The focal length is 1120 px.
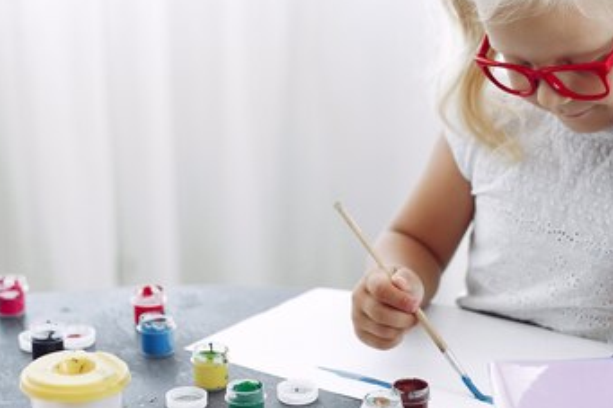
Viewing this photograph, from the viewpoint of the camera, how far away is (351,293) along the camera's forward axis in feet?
3.70

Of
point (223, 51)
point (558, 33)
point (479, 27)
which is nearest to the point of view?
point (558, 33)

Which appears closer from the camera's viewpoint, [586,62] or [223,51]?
[586,62]

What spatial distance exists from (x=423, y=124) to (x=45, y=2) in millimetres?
664

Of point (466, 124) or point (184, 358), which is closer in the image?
point (184, 358)

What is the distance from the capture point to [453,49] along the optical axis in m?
1.37

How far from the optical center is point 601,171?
1.18m

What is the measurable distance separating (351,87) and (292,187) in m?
0.21

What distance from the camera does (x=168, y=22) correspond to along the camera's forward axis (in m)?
1.92

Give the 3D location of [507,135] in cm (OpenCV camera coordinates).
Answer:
(23, -8, 126)

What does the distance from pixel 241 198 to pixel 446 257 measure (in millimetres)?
711

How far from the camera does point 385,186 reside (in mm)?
1935

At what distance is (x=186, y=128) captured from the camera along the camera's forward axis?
1.97 meters

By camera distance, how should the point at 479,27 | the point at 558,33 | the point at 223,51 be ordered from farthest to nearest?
the point at 223,51, the point at 479,27, the point at 558,33

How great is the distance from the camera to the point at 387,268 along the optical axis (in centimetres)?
104

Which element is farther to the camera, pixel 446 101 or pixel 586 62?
pixel 446 101

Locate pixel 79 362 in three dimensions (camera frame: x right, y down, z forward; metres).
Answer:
(-0.16, 0.11, 0.83)

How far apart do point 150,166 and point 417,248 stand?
77 centimetres

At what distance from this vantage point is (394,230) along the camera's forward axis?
1.32 m

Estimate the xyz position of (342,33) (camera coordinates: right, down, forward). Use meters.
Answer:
(0.06, -0.29, 1.91)

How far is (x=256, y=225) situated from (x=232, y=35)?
0.34 m

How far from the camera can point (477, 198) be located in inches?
51.2

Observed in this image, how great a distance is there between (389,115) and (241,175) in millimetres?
278
